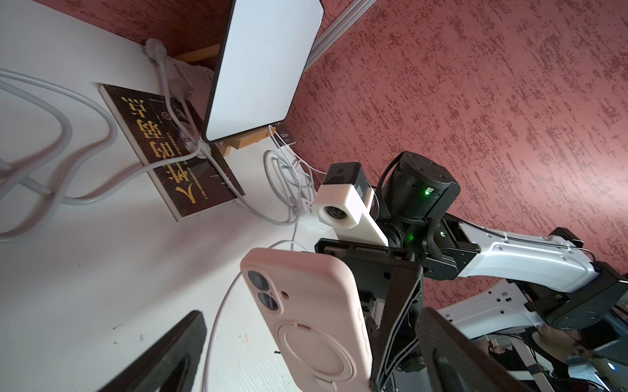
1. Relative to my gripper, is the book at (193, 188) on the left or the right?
Left.
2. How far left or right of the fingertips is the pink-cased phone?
Left: 0.5 cm.
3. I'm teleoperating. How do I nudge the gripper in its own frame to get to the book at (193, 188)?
Left: 18.2 cm, down: 5.7 cm, forward: 24.5 cm.
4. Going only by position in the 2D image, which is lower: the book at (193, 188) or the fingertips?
The fingertips.
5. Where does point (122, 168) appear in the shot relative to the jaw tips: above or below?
Above.
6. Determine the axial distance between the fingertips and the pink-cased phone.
2.5 cm.
